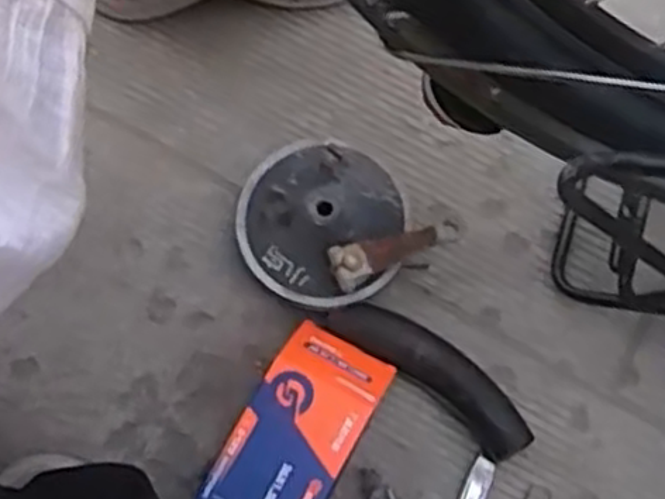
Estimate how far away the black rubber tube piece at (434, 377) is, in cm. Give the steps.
Edge pixels: (347, 307), (524, 450)
Physical size: about 16.5 cm
Size in the image = sqrt((524 - 347)^2 + (450 - 307)^2) = 228 px
Focal length: about 930 px
Distance = focal length * physical size / size in the image = 930 * 16.5 / 228 = 67.3 cm
